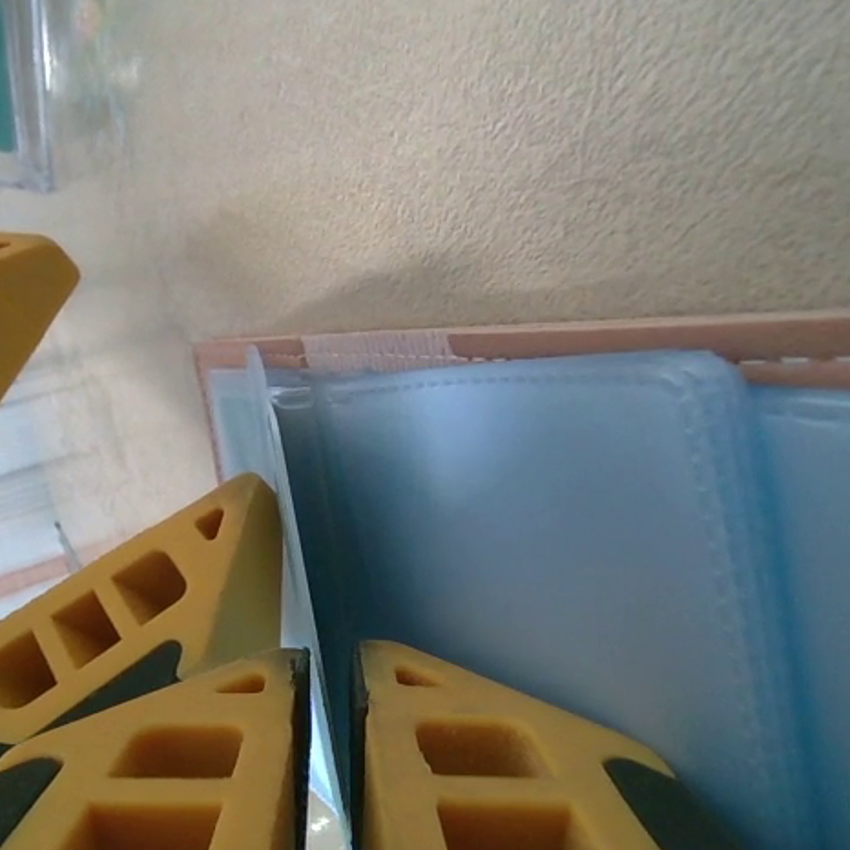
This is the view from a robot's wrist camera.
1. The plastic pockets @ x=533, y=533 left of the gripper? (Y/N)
N
